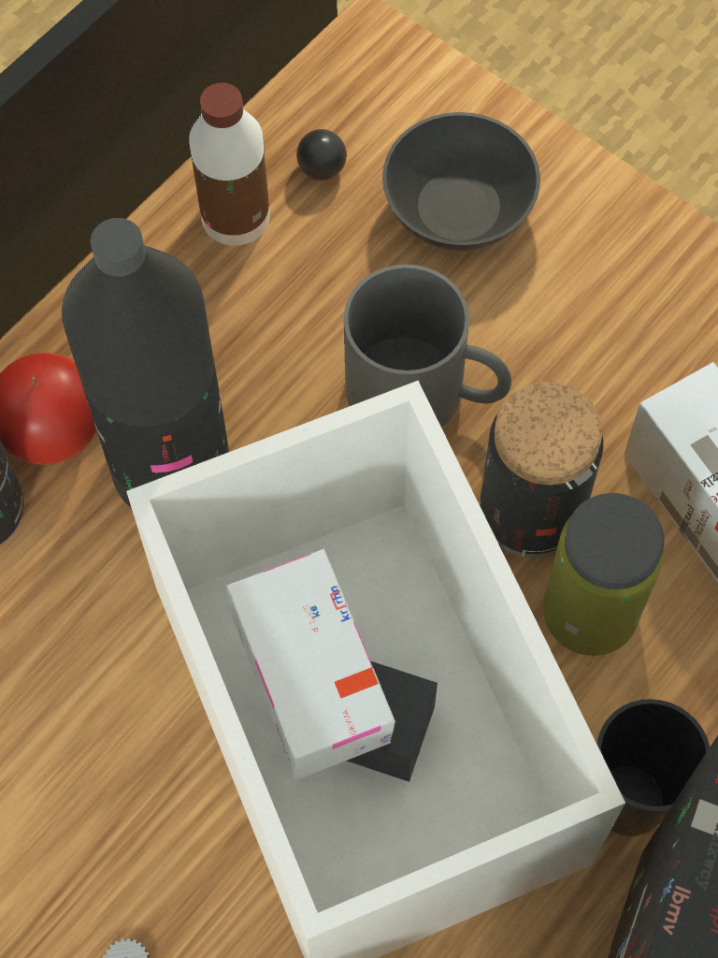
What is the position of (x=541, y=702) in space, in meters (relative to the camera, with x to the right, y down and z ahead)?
(0.113, 0.137, 1.087)

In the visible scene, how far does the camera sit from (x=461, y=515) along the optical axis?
1.11 metres

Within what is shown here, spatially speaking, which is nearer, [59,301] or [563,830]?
[563,830]

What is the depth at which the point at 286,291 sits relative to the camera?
136.4 centimetres

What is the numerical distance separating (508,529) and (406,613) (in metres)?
0.09

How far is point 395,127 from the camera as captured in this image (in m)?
1.43

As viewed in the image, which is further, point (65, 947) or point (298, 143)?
point (298, 143)

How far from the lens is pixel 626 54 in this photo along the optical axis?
7.529 feet

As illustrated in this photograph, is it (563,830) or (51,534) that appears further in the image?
(51,534)

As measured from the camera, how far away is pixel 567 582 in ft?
3.76

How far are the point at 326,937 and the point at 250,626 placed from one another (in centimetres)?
20.0

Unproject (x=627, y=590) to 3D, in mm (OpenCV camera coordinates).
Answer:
(172, 71, 1128)

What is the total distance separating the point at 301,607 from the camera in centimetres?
111.0

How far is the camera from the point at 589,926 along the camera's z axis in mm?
1164

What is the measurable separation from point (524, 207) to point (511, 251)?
0.04 meters

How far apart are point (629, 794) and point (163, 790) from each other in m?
0.32

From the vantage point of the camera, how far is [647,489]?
129.3 centimetres
